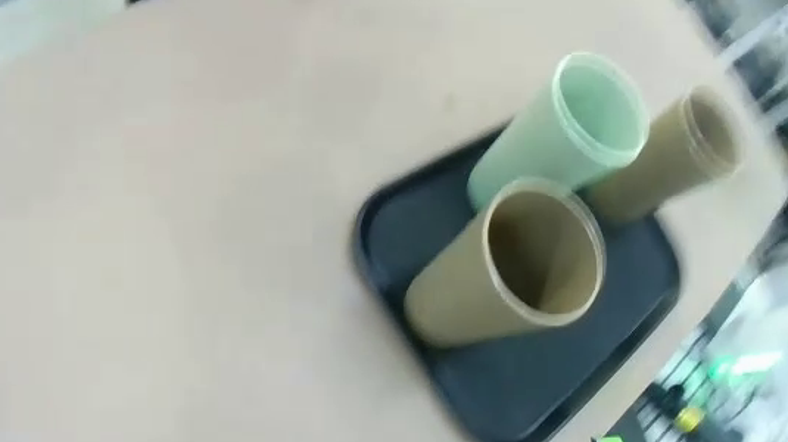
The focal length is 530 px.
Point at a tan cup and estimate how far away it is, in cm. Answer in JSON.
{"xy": [523, 267], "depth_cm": 39.7}
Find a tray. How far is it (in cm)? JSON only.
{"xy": [513, 388], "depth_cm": 46.4}
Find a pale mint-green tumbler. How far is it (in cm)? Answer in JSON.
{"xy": [592, 118], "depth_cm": 41.8}
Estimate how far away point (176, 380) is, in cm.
35.8
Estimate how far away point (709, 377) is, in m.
0.77
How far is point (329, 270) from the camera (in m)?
0.43
